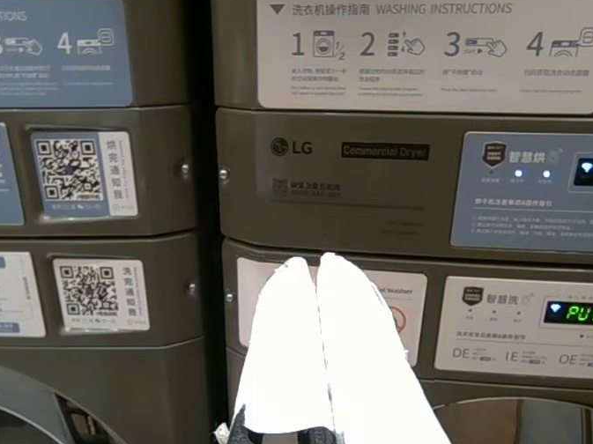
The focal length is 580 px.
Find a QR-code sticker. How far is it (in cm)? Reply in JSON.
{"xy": [102, 293], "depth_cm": 64.1}
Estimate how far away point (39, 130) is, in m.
0.563
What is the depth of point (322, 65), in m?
0.491
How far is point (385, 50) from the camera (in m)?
0.476
